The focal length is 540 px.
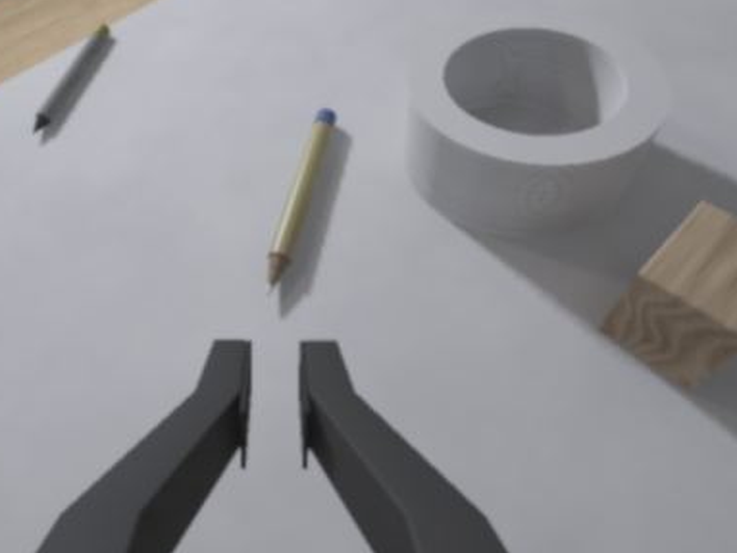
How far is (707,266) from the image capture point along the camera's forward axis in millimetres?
202

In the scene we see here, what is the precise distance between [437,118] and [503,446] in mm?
131

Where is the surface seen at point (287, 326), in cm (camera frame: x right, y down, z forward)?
(-3.6, 2.1, 23.2)

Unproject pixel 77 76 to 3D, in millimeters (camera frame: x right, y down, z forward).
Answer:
(-190, -131, 318)

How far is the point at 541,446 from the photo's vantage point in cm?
21.0

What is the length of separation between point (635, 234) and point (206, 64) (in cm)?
26.2

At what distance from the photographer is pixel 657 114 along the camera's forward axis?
0.233m

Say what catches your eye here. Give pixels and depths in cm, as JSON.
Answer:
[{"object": "pen", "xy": [70, 78], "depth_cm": 31.3}, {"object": "marker", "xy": [299, 197], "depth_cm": 25.6}, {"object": "block", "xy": [705, 295], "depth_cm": 19.6}]

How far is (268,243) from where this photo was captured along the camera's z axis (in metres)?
0.255

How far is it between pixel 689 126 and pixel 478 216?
131 millimetres

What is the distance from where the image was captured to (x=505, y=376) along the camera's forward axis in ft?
0.733

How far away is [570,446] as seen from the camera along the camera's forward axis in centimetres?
21.0

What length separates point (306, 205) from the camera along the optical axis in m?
0.258

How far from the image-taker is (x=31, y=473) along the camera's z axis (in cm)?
19.6
